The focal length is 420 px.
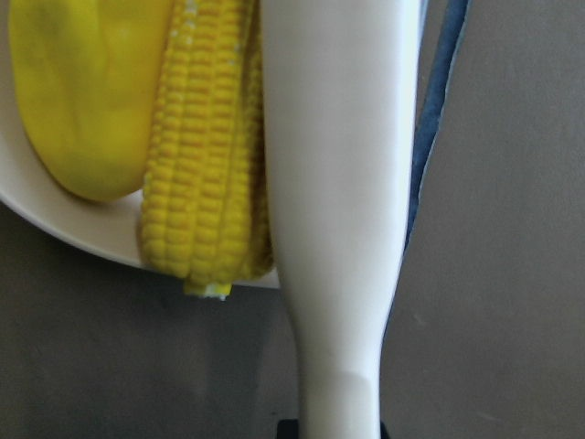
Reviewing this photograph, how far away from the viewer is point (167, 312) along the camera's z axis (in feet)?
0.71

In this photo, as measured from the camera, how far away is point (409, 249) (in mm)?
205

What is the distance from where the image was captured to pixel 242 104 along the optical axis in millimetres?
124

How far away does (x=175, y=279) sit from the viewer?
0.697ft

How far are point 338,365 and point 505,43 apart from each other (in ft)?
0.50

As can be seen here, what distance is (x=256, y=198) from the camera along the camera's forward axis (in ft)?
0.42

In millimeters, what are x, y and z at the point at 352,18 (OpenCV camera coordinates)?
(14, -48, 101)

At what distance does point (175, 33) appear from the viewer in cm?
12.8

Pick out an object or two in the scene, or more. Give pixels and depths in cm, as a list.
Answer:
- corn (206,165): 12.6 cm

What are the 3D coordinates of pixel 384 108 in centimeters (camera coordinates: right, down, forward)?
(2.3, -2.7, 10.5)

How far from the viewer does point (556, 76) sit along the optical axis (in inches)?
7.13

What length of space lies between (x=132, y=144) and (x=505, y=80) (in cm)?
15.5

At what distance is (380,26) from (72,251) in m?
0.18

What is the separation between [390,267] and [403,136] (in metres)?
0.03

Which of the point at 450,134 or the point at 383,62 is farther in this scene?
the point at 450,134

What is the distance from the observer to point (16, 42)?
0.14 m

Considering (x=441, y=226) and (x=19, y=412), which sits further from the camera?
(x=19, y=412)

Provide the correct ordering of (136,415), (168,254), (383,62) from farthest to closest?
(136,415) > (168,254) > (383,62)
